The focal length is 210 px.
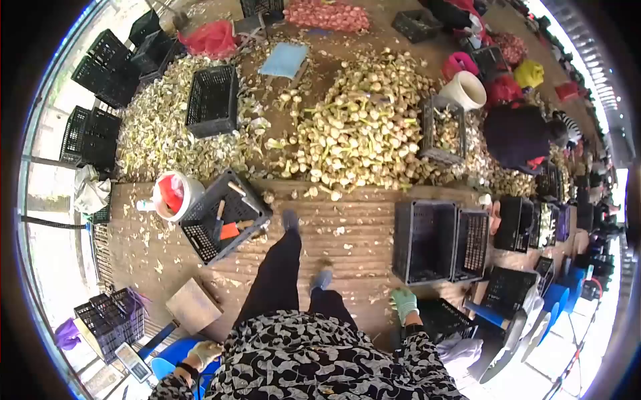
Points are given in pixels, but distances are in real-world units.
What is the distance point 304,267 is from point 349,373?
0.99 m

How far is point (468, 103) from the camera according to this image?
44.13 inches

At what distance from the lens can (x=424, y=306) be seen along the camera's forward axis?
1166 millimetres

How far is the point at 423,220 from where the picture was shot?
3.831 ft

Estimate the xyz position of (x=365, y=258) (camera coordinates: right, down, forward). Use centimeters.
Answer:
(21.7, 29.2, 117.6)

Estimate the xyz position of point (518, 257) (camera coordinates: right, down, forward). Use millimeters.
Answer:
(1852, 475, 1315)

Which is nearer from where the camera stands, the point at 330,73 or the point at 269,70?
the point at 269,70

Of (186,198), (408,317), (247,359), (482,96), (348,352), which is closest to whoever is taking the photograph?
(247,359)

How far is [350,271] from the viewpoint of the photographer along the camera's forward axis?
3.851 feet

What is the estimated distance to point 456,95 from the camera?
1167 millimetres

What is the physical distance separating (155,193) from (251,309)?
92.5 centimetres

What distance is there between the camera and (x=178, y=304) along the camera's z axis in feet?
3.31

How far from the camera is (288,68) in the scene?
105.4 centimetres

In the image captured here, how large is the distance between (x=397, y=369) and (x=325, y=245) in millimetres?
976

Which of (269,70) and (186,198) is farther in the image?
(269,70)

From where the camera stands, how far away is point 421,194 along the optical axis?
46.51 inches

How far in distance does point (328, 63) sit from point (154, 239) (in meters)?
1.85

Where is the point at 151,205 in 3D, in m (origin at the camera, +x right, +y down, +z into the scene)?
(-1.035, -0.021, 0.868)

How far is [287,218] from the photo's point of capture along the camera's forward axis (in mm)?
1064

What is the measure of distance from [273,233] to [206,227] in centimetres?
44.8

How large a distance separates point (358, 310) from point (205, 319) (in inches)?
40.66

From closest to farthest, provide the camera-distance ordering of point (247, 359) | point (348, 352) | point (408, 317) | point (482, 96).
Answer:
1. point (247, 359)
2. point (348, 352)
3. point (408, 317)
4. point (482, 96)
